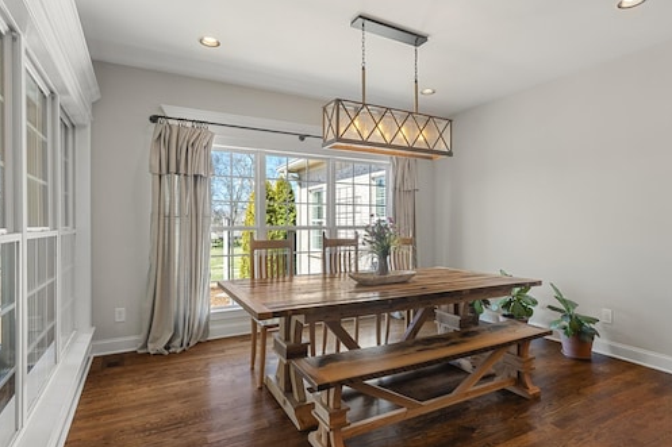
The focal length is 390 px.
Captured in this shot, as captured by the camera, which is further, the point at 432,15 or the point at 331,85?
the point at 331,85

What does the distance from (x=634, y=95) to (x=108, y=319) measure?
4.88m

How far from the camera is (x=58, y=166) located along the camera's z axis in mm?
2657

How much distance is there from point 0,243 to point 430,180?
4.55 meters

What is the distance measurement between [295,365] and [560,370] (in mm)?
2156

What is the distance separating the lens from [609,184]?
128 inches

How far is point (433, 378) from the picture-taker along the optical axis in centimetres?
288

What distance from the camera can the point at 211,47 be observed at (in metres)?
3.20

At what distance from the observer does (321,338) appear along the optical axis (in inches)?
156

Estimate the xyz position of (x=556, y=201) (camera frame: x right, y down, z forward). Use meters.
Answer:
(2.20, -0.22, 3.69)

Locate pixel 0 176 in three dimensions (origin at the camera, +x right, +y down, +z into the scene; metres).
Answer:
(-1.37, -0.20, 1.69)

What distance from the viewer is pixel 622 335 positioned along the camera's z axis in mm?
3143

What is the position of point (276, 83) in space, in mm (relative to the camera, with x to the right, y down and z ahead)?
(-582, -1412, 3909)

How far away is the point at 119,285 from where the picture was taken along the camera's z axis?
3562 mm

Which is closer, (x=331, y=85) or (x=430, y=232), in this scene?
(x=331, y=85)

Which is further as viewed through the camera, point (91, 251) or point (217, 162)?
point (217, 162)

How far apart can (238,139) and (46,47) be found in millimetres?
2108

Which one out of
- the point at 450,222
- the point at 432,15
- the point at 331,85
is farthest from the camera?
the point at 450,222

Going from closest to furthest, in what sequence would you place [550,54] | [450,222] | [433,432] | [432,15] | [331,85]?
[433,432] < [432,15] < [550,54] < [331,85] < [450,222]

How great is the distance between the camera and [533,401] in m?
2.43

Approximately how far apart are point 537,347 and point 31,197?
12.9 feet

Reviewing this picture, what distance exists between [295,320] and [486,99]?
11.3 ft

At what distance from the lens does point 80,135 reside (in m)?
3.35
